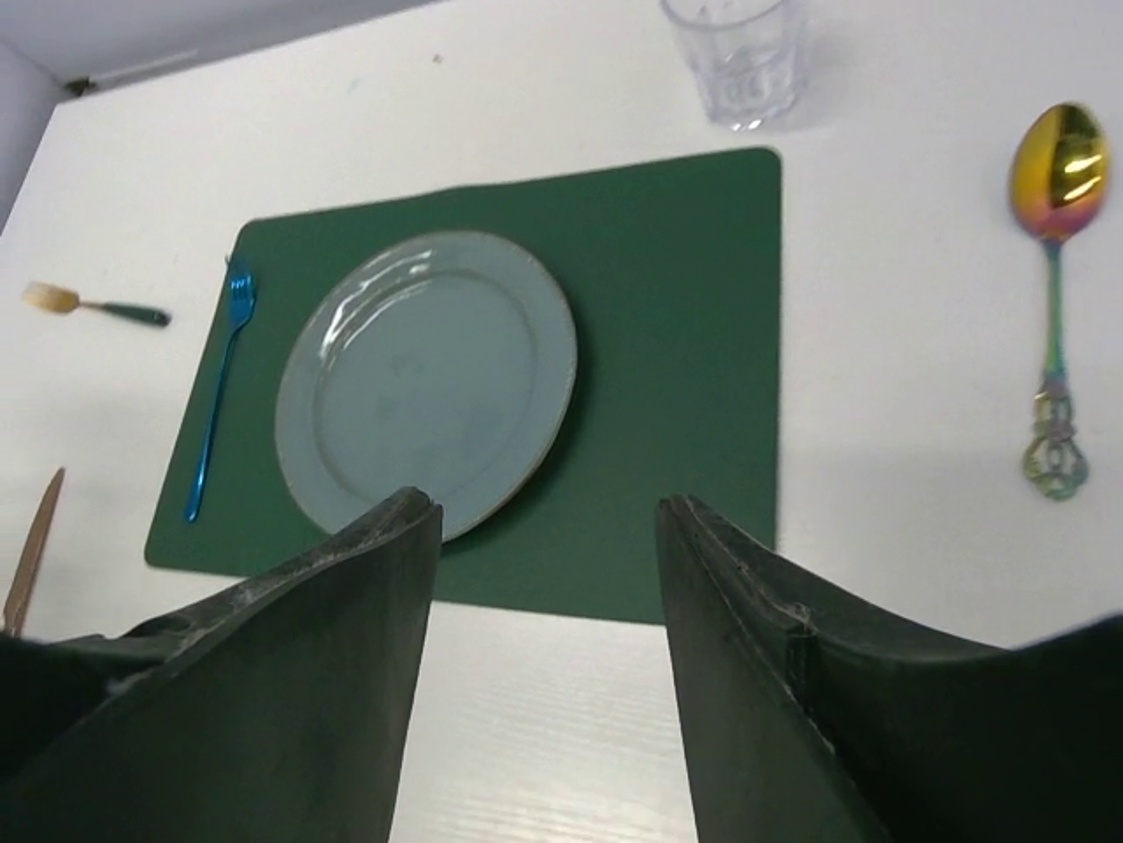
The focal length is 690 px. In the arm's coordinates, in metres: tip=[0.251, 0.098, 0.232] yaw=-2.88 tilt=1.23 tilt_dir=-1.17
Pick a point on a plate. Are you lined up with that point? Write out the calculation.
Plate: at (430, 373)
Going straight down, the gripper lands at: (714, 594)
Offset right in the picture ≈ -0.177 m
Offset up in the picture ≈ 0.148 m
Picture right, in the arm's axes = (cos(yaw), sin(yaw)) = (cos(-2.88), sin(-2.88)) = (-0.966, -0.259)
Picture up, in the arm's axes = (-sin(yaw), cos(yaw)) = (0.259, -0.966)
Move = offset right × picture right + offset up × picture up = -0.177 × (-0.966, -0.259) + 0.148 × (0.259, -0.966) = (0.209, -0.097) m
Target = tip + move = (0.251, 0.098) + (0.209, -0.097) = (0.460, 0.001) m
Length of the move = √(0.209² + (-0.097)²) = 0.230 m
Lined up (within 0.02 m)? 0.230 ≥ 0.02, so no
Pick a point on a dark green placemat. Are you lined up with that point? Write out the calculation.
Dark green placemat: at (660, 250)
Going straight down, the gripper lands at: (714, 594)
Offset right in the picture ≈ -0.020 m
Offset up in the picture ≈ 0.215 m
Picture right, in the arm's axes = (cos(yaw), sin(yaw)) = (cos(-2.88), sin(-2.88)) = (-0.966, -0.259)
Picture up, in the arm's axes = (-sin(yaw), cos(yaw)) = (0.259, -0.966)
Move = offset right × picture right + offset up × picture up = -0.020 × (-0.966, -0.259) + 0.215 × (0.259, -0.966) = (0.075, -0.203) m
Target = tip + move = (0.251, 0.098) + (0.075, -0.203) = (0.326, -0.105) m
Length of the move = √(0.075² + (-0.203)²) = 0.216 m
Lined up (within 0.02 m)? 0.216 ≥ 0.02, so no
